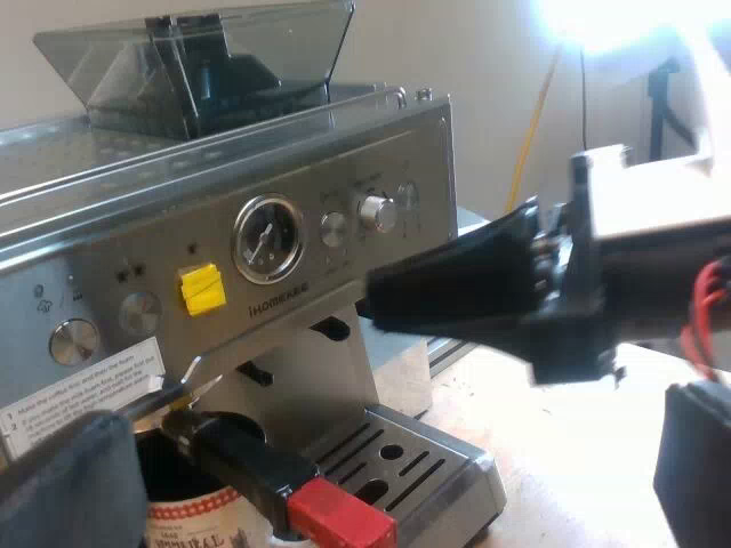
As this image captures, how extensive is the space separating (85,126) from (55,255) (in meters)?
0.228

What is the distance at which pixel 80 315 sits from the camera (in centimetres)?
27.8

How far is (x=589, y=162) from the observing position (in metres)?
0.243

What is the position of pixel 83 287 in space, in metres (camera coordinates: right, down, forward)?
(-0.115, -0.002, 0.276)

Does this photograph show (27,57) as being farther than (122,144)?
Yes

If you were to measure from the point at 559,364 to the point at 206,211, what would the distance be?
0.589ft

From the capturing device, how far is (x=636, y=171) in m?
0.234

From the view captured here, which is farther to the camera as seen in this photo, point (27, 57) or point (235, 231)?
point (27, 57)

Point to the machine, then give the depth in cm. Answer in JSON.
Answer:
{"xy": [149, 216], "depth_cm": 29.1}

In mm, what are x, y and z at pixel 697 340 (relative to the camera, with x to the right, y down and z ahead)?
(100, 15, 216)

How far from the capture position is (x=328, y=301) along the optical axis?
14.96 inches

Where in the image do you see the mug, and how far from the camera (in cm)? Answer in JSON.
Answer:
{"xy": [189, 508], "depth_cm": 36.0}

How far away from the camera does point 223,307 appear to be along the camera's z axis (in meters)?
0.328

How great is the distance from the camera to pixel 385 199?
38.7 cm

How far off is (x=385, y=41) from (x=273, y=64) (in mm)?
660

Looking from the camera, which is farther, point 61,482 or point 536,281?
point 536,281

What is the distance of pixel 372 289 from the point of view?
0.830 feet

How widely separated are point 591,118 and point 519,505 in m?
1.059

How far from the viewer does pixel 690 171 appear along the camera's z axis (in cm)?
22.5
